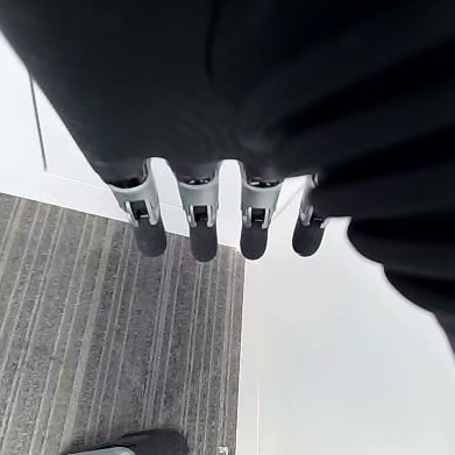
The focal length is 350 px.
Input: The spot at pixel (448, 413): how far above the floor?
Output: ~0.417 meters.
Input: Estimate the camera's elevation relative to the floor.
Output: ~0.648 meters.
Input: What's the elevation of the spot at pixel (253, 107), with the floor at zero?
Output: ~0.598 meters.
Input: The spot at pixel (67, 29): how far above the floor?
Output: ~0.602 meters.
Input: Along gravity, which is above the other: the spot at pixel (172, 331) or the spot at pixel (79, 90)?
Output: The spot at pixel (79, 90).
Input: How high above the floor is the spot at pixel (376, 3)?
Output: ~0.623 meters.
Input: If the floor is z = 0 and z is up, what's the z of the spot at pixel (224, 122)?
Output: ~0.590 meters.
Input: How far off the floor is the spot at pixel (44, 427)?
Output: ~0.000 meters.
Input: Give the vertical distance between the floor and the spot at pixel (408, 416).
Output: ~0.379 meters.
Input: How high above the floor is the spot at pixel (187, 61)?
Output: ~0.602 meters.
